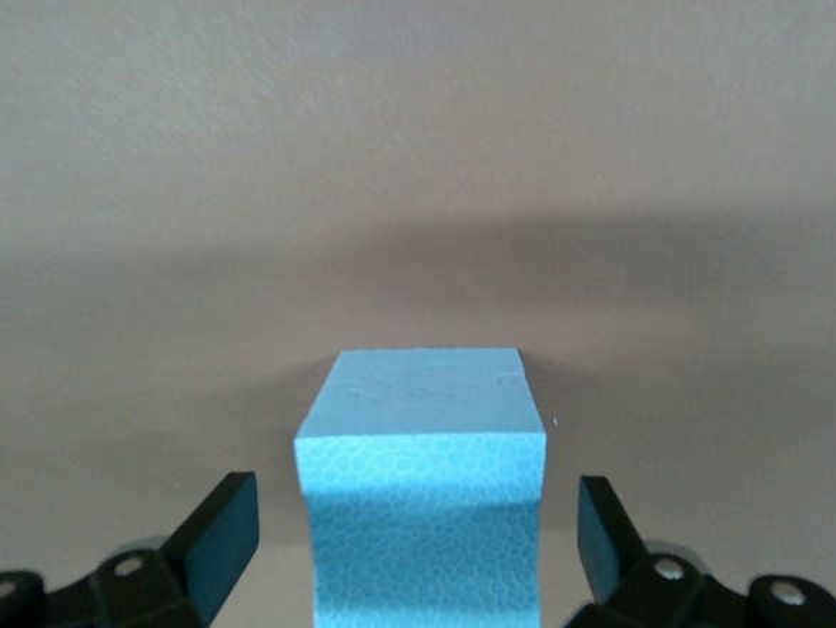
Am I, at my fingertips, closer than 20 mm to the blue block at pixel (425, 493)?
no
